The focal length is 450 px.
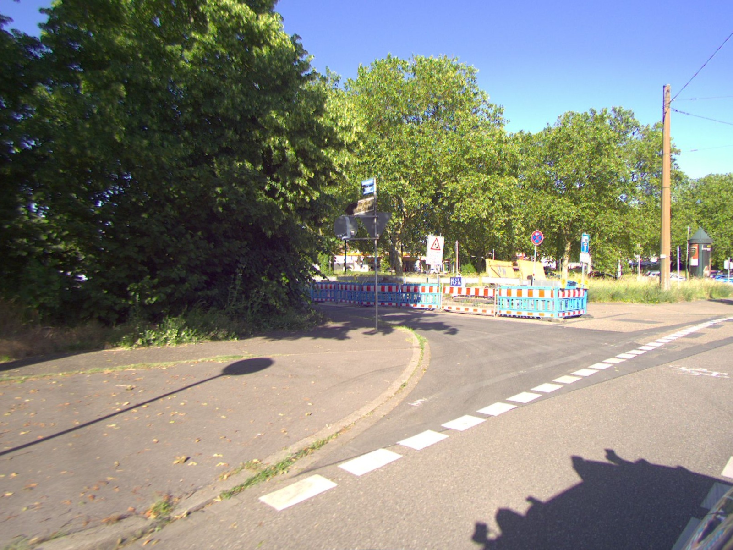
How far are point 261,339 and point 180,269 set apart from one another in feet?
7.28

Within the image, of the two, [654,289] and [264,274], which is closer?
[264,274]

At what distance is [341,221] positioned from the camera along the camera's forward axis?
11062mm

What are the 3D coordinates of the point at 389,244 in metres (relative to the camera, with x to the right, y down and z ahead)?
(2.72, -3.42, 52.82)

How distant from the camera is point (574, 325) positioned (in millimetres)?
12985

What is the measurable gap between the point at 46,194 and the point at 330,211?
7108mm

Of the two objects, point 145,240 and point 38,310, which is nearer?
point 38,310

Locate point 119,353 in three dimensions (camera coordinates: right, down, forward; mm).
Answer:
(-3723, 1132, 6923)

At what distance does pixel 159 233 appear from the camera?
881cm

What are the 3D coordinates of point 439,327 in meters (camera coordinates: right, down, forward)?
(2.04, 1.39, 12.64)

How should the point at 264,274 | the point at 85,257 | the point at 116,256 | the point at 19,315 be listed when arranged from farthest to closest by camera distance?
1. the point at 264,274
2. the point at 116,256
3. the point at 85,257
4. the point at 19,315

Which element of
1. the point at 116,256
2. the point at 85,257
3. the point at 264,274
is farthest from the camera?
the point at 264,274

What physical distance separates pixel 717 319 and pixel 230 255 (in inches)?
603

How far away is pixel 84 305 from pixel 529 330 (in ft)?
33.2

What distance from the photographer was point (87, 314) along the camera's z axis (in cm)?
869

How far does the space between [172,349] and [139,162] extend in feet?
12.1

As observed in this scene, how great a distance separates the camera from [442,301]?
73.3 feet

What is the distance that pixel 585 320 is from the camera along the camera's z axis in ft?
46.1

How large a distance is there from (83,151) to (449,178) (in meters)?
23.1

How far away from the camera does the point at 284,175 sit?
1060 cm

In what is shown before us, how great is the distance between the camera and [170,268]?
30.2 feet

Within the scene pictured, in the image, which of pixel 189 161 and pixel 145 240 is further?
pixel 189 161

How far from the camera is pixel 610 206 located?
42802mm
